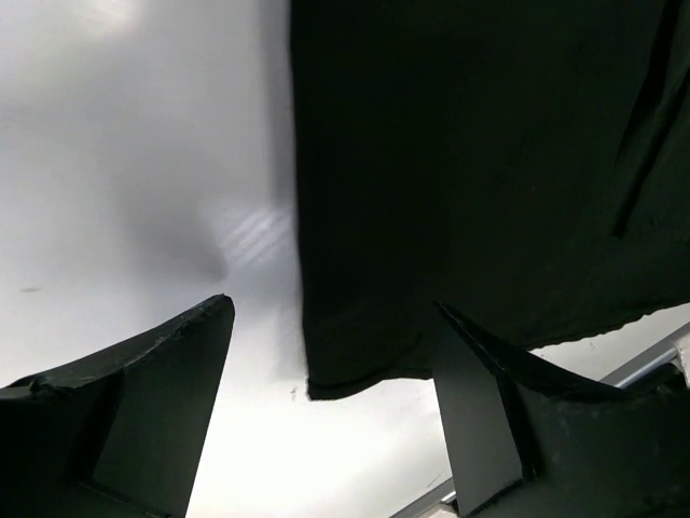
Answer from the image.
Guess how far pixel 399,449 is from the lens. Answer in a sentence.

Pixel 399,449 has a depth from the camera of 0.273 m.

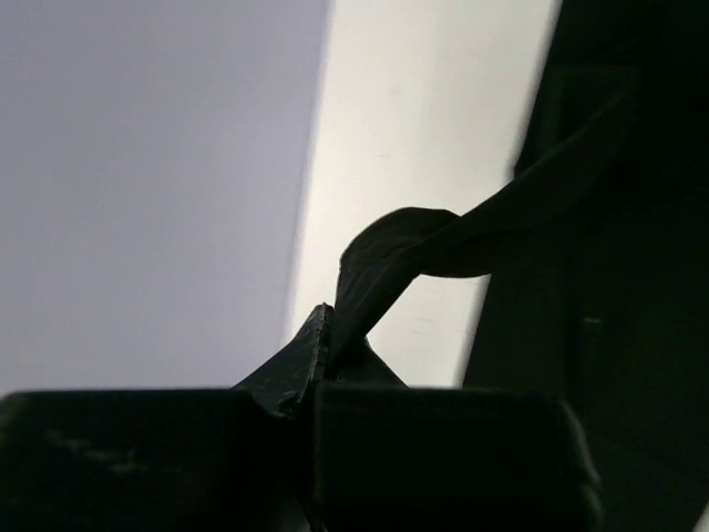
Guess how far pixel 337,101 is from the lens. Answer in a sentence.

Pixel 337,101 has a depth from the camera of 0.637 m.

